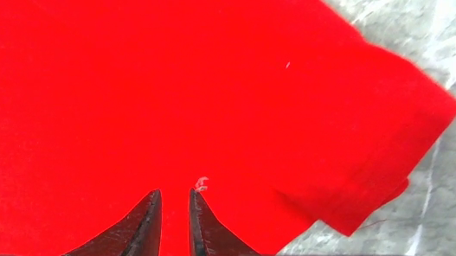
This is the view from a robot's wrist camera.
lateral correction for the red cloth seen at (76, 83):
2.6 inches to the left.
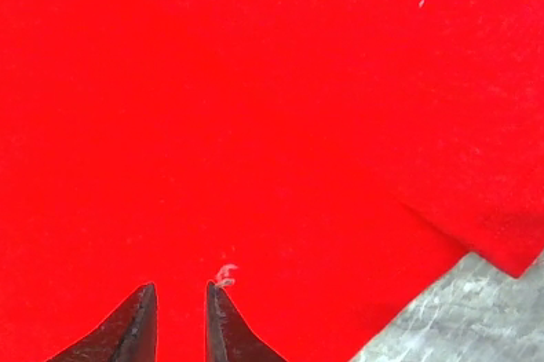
lateral correction for the red cloth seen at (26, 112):
2.7 inches to the left.
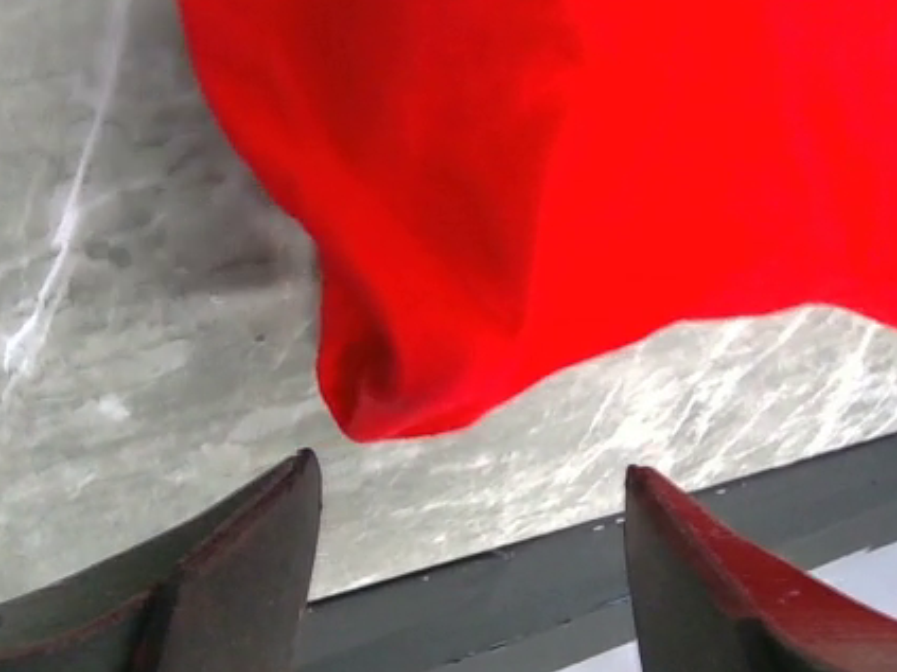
lateral correction for the red cloth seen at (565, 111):
0.7 inches to the right.
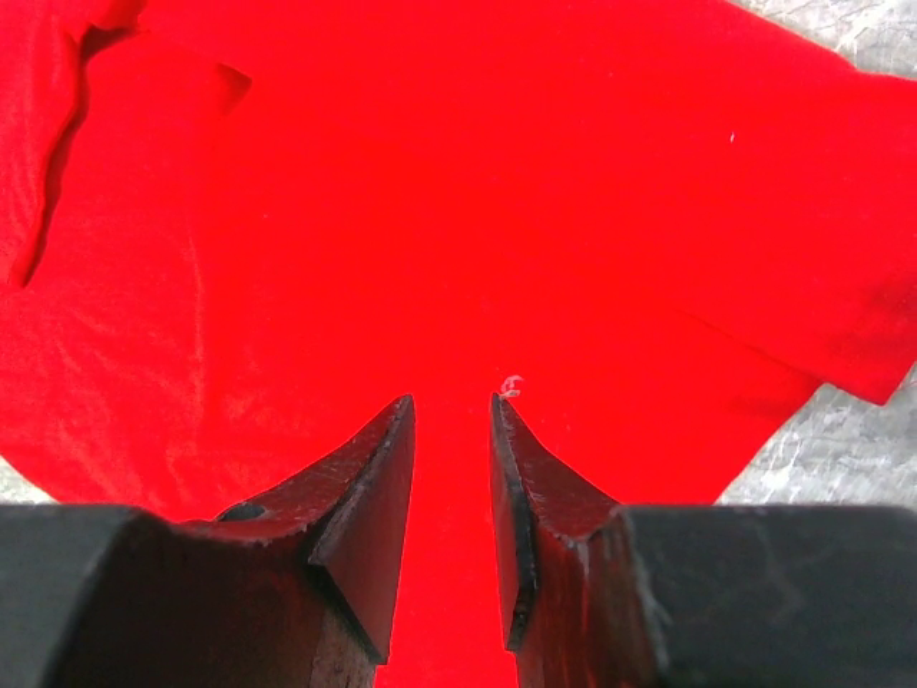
lateral correction for the red cloth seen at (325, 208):
2.3 inches to the left.
